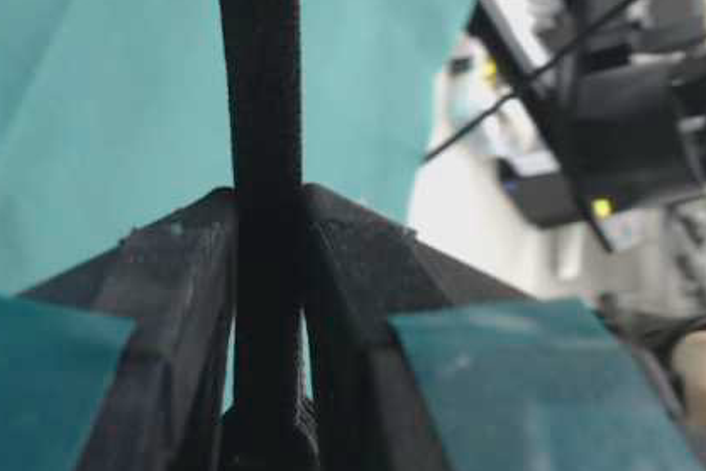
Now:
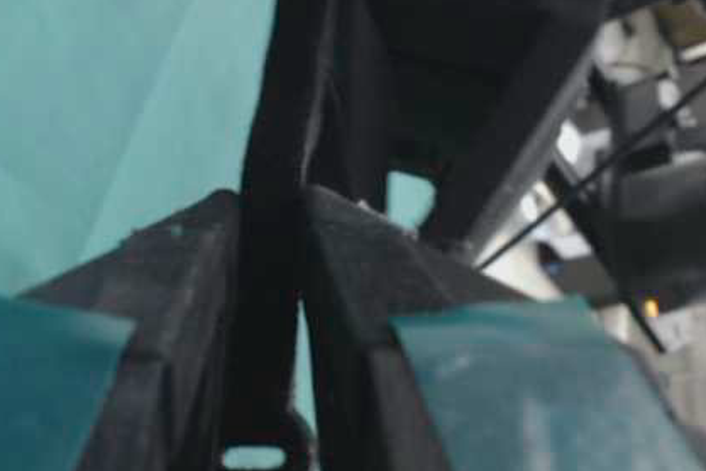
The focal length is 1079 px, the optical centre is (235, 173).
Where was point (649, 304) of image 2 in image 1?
[599, 203]
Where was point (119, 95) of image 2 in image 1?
out of view
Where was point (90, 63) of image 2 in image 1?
out of view
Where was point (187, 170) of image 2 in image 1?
[134, 29]
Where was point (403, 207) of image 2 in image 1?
[357, 87]
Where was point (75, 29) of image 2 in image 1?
out of view
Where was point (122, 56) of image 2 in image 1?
out of view
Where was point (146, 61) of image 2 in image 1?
out of view
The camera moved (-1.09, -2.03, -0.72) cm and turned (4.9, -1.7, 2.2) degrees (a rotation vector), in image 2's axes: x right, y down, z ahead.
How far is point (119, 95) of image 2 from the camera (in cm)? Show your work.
Same point in image 1: out of view, so can't triangulate
Depth by eye ≈ 48.2 cm
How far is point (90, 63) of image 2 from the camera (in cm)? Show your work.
Same point in image 1: out of view, so can't triangulate
Depth by eye ≈ 47.3 cm
